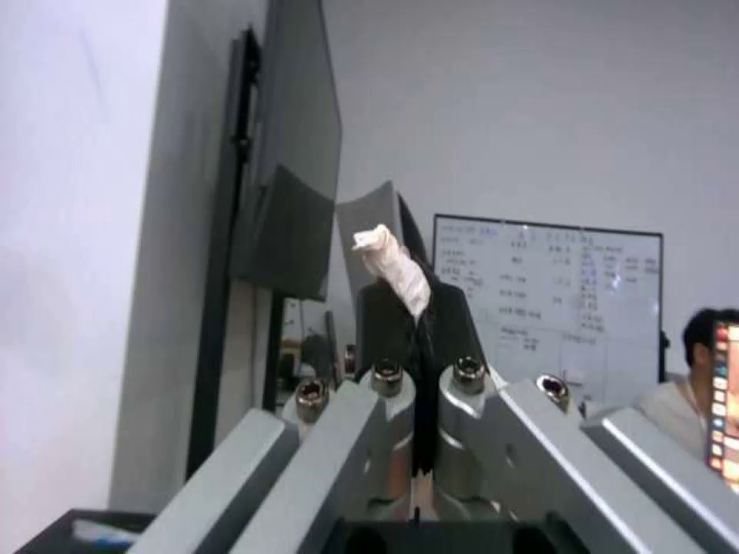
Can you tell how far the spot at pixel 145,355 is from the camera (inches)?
28.4

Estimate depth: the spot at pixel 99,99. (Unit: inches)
27.1

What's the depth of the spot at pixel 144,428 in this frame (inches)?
28.9

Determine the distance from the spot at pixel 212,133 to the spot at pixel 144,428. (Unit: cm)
50.6

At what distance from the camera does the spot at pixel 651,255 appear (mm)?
2976

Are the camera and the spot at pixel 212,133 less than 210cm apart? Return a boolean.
True

